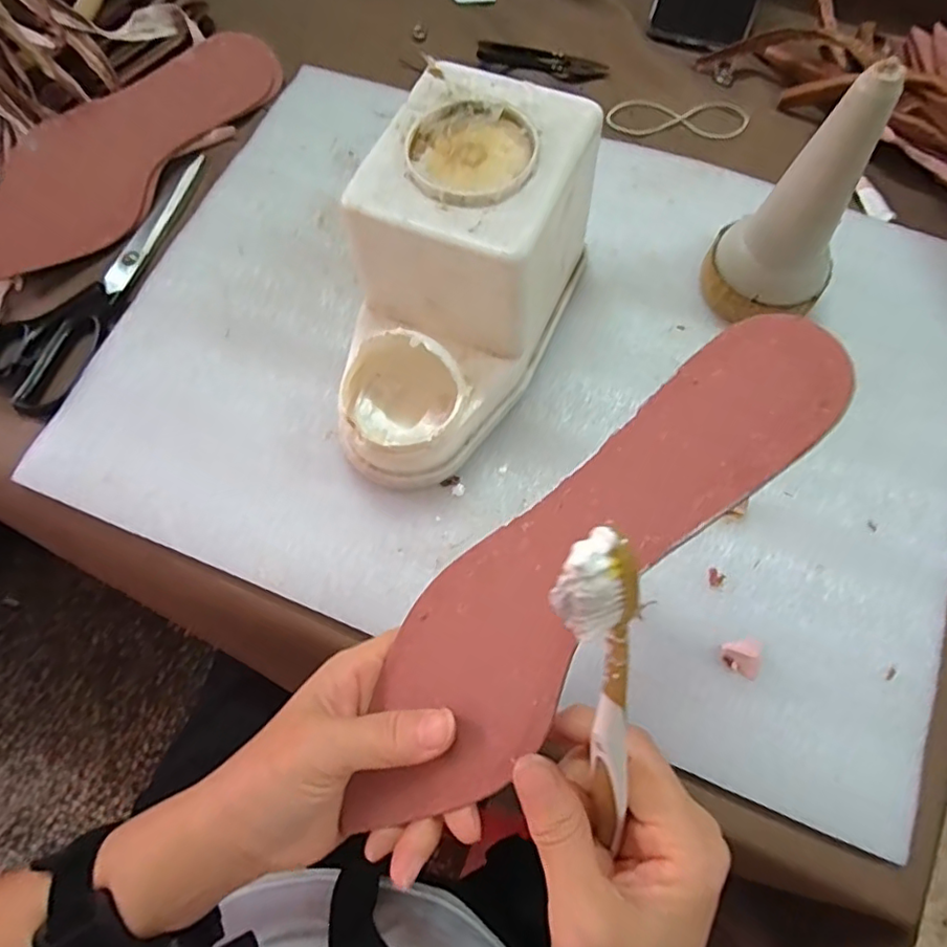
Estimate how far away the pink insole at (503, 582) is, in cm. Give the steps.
Edge pixels: (808, 319), (341, 831)
Real span across the view ~ 26.2 cm
Span in pixels = sqrt((808 - 341)**2 + (831 - 319)**2) = 693 px
Focal length ~ 610 px
Depth = focal length * real span / span in pixels = 610 * 26.2 / 693 = 23.1 cm
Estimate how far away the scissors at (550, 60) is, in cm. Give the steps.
Edge pixels: (476, 52), (607, 75)
Real span across the view ~ 10.6 cm
Span in pixels = sqrt((607 - 476)**2 + (75 - 52)**2) = 133 px
Depth = focal length * real span / span in pixels = 610 * 10.6 / 133 = 48.6 cm
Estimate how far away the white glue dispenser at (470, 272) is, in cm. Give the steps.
Edge pixels: (484, 70), (428, 486)
Real span across the view ~ 22.9 cm
Span in pixels = sqrt((484 - 428)**2 + (486 - 70)**2) = 420 px
Depth = focal length * real span / span in pixels = 610 * 22.9 / 420 = 33.3 cm
